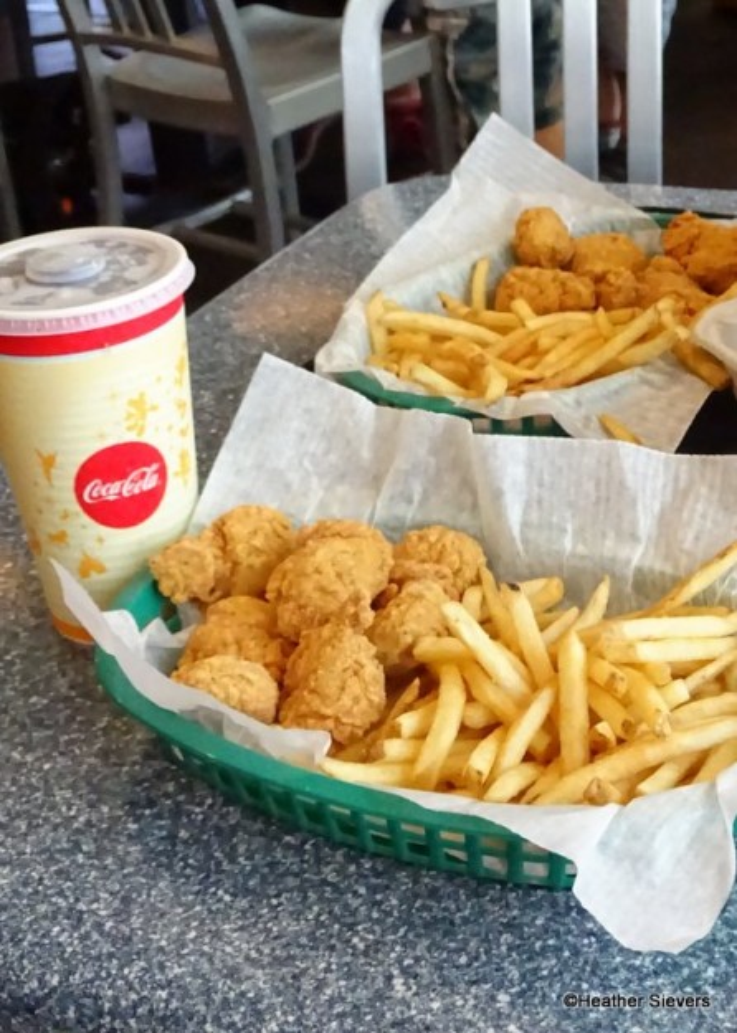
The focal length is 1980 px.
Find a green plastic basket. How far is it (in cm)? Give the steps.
Pixel: (329, 794)
Opposite edges: (98, 675), (567, 886)
Size in pixels = sqrt((567 - 98)^2 + (886 - 675)^2) = 514 px
True size: about 17.2 cm
Distance = focal length * true size / size in pixels = 1980 * 17.2 / 514 = 66.3 cm
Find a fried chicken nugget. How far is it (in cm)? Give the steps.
Pixel: (329, 582)
Opposite edges: (276, 610), (390, 551)
Size in pixels = sqrt((390 - 276)^2 + (610 - 551)^2) = 128 px
True size: about 4.7 cm
Distance = focal length * true size / size in pixels = 1980 * 4.7 / 128 = 72.7 cm
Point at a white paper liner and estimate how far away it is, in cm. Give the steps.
Pixel: (491, 232)
Opposite edges: (428, 212), (686, 430)
Size in pixels = sqrt((686 - 428)^2 + (430 - 212)^2) = 338 px
True size: about 18.5 cm
Distance = focal length * true size / size in pixels = 1980 * 18.5 / 338 = 108.4 cm
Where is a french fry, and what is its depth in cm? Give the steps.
Pixel: (572, 703)
Opposite edges: (572, 632), (574, 769)
Size in pixels = sqrt((574 - 572)^2 + (769 - 632)^2) = 137 px
True size: about 4.7 cm
Distance = focal length * true size / size in pixels = 1980 * 4.7 / 137 = 67.9 cm
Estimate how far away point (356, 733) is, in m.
0.687
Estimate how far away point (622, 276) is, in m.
1.014
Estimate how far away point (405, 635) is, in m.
0.711
